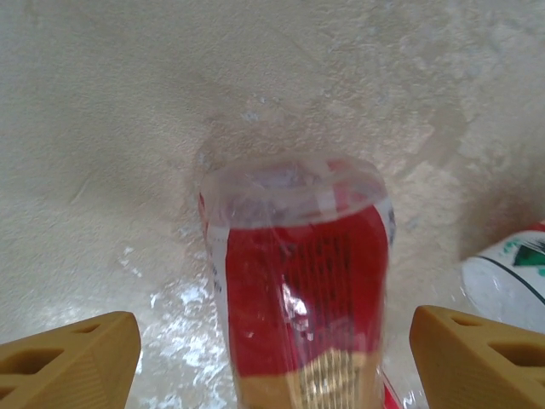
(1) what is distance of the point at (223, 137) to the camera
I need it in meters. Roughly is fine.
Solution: 0.13m
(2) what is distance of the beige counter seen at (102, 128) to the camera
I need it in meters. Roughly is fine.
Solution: 0.12m
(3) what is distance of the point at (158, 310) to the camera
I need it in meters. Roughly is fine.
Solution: 0.14m
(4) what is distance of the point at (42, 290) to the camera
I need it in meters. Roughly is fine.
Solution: 0.13m
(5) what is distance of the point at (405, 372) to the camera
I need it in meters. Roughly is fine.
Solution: 0.19m
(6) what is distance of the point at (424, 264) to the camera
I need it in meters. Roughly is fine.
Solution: 0.17m
